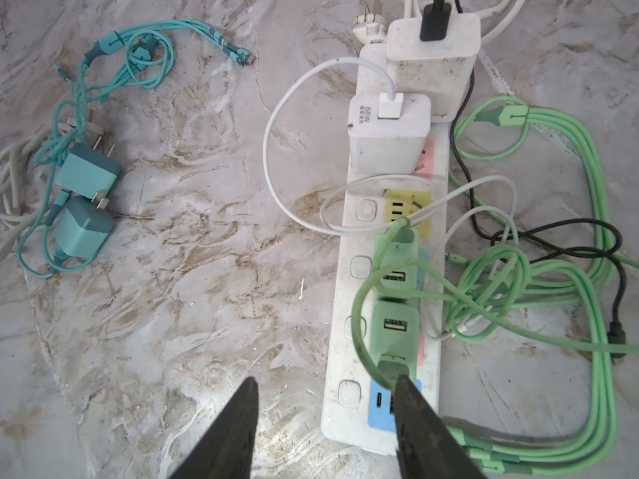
- end effector aim correction toward the teal plugs: 24.6 cm left / 2.0 cm up
- the long strip along-axis offset from the fingertips: 7.3 cm
- the long strip lateral offset from jaws: 1.4 cm right
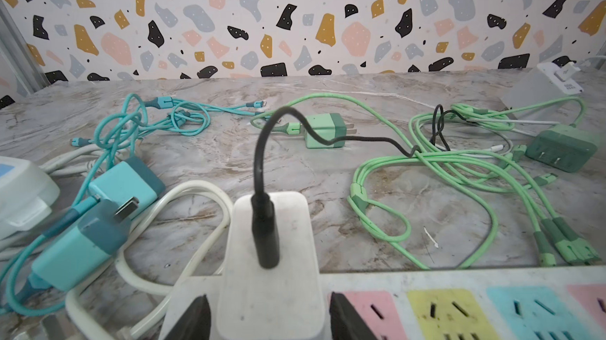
- end effector aim correction toward the white plug located at (285, 283): 0.4 cm right / 2.8 cm up
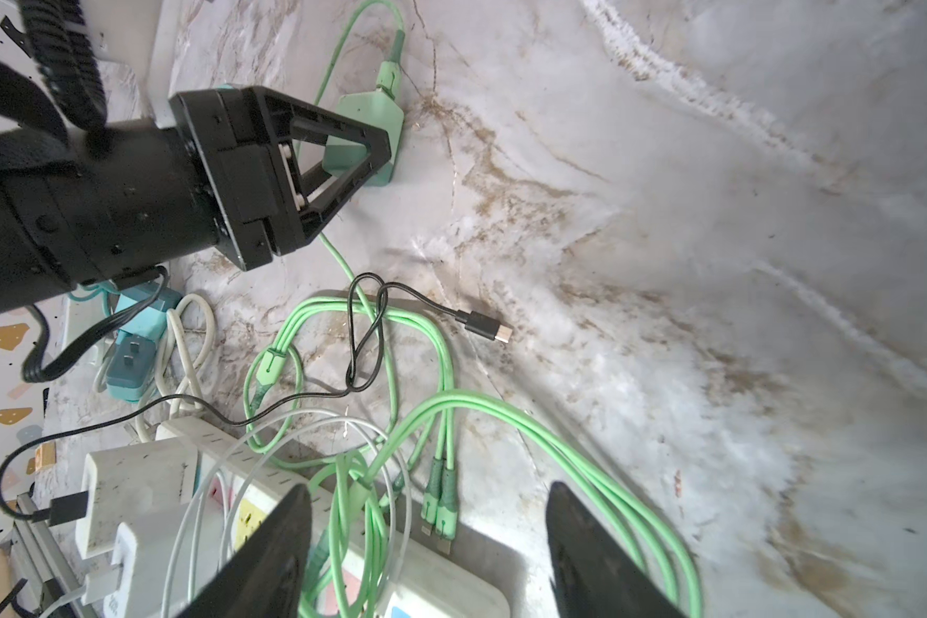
- end effector aim correction toward the white power strip located at (440, 588): 0.5 cm right / 9.4 cm down
